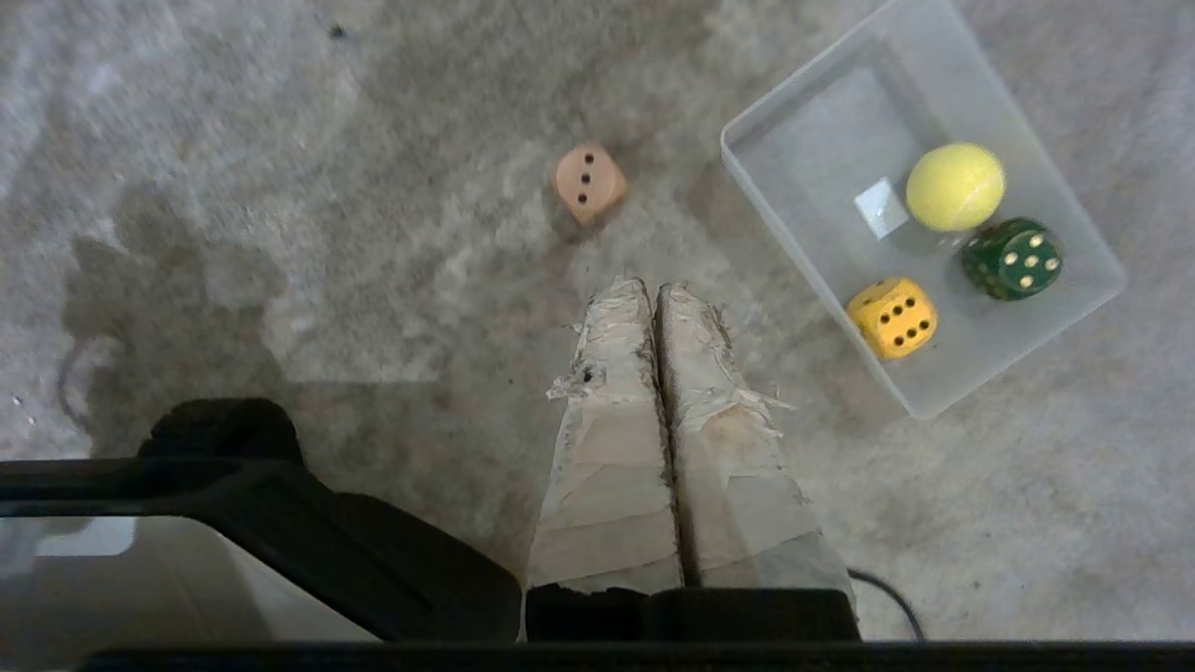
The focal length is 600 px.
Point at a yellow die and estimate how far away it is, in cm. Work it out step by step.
Location: (892, 316)
Endpoints: (863, 337), (927, 296)
Apparent size = sqrt((927 - 863)^2 + (337 - 296)^2) = 76 px
Real size: about 5.6 cm
Depth = focal length * real size / apparent size = 600 * 5.6 / 76 = 44.2 cm
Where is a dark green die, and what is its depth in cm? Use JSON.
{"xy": [1012, 258], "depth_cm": 44.6}
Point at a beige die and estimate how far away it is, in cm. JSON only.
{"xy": [588, 181], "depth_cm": 45.6}
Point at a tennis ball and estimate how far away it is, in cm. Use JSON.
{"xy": [956, 186], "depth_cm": 43.5}
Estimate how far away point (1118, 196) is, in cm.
48.7
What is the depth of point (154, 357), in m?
0.54
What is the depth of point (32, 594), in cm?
30.2
